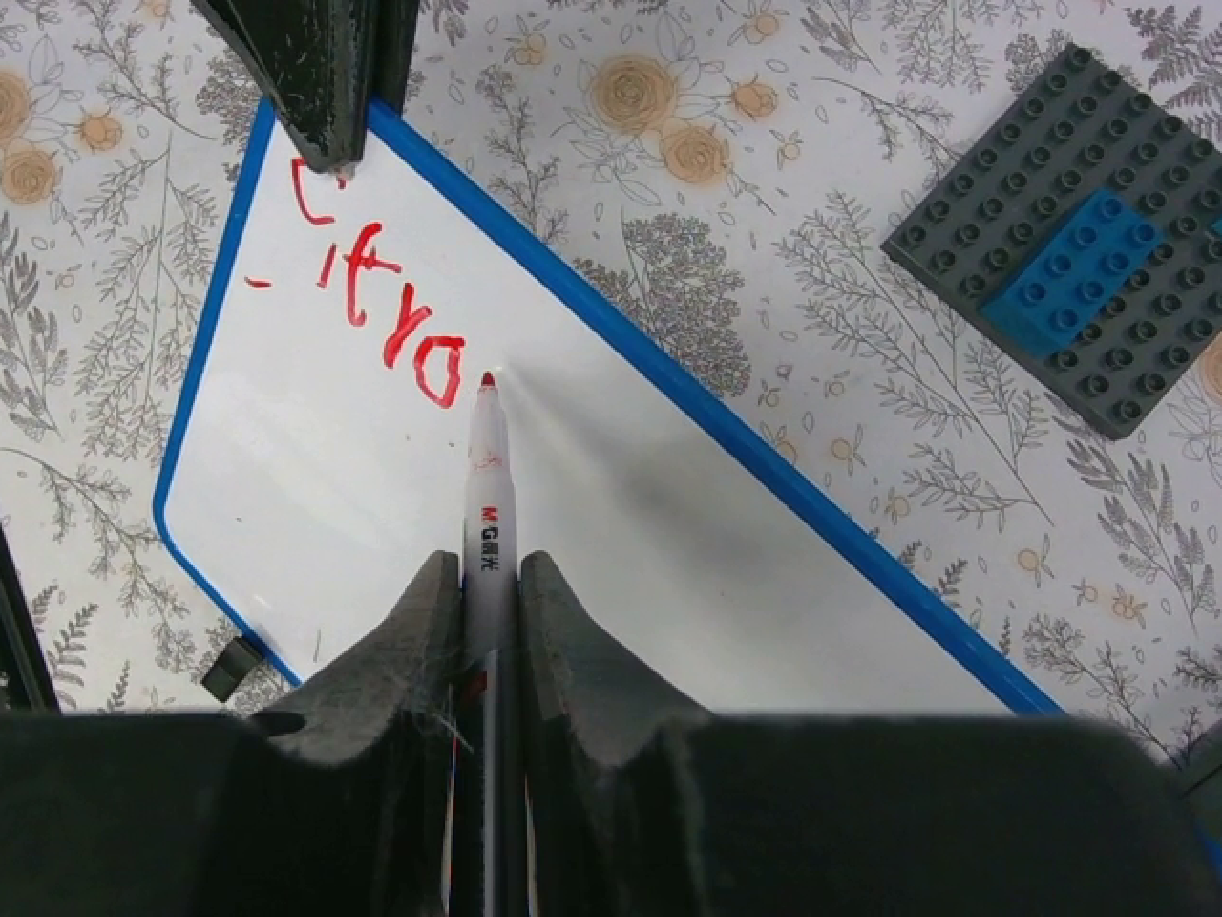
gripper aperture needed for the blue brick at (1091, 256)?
3.2 cm

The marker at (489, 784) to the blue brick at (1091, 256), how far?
35.1 cm

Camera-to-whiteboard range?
18.3 cm

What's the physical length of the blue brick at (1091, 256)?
7.0 cm

